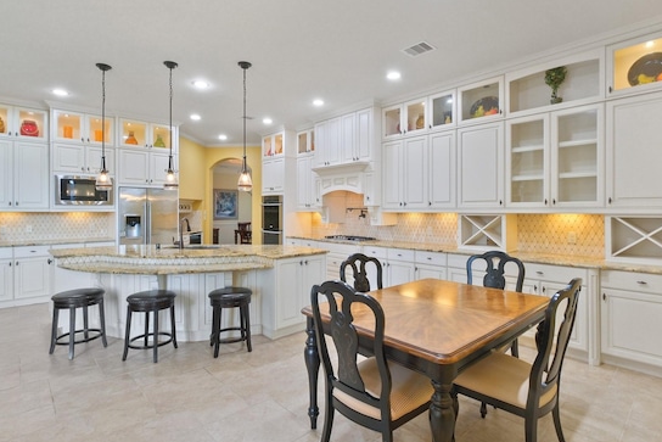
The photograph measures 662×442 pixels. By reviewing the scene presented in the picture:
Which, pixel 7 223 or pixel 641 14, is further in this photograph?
pixel 7 223

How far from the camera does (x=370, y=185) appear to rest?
5.19 metres

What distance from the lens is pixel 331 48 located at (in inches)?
134

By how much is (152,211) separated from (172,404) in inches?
166

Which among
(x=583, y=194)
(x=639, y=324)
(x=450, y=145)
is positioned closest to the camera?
(x=639, y=324)

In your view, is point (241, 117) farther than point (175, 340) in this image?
Yes

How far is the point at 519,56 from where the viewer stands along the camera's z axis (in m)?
3.56

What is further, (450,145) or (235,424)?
(450,145)

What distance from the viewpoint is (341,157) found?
219 inches

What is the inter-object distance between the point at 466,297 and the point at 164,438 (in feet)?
7.02

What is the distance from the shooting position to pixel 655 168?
290 cm

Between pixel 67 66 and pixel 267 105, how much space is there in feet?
7.72

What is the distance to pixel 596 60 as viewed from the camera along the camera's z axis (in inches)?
128

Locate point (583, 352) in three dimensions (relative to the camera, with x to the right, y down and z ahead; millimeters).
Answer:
(2355, 1221, 3220)

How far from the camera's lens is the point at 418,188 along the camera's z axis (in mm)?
4728

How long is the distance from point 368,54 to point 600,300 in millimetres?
3186

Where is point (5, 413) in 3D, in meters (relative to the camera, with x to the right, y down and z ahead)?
(-2.24, 1.32, 2.51)

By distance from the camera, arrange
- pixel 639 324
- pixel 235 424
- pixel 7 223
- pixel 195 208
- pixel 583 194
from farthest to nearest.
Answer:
pixel 195 208, pixel 7 223, pixel 583 194, pixel 639 324, pixel 235 424

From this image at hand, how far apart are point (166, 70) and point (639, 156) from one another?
4.80 m

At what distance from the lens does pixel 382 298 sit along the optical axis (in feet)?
8.00

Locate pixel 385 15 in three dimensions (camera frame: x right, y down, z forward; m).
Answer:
(0.45, -1.68, 2.81)

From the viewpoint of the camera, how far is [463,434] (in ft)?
7.25

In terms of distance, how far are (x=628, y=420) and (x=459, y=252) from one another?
6.74 ft
